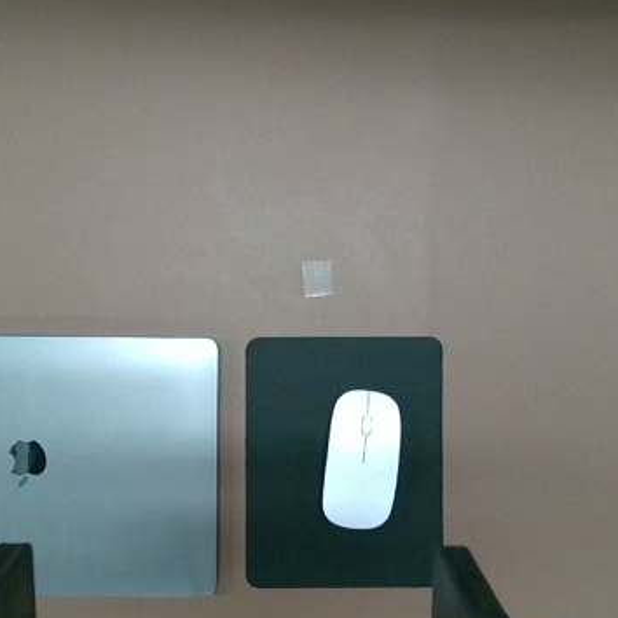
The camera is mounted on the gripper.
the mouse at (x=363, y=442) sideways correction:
Right by 8.1 cm.
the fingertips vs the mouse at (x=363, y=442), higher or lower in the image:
Lower.
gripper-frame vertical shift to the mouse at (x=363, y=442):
Down by 8.4 cm.
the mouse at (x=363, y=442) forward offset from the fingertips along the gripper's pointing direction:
38.8 cm.
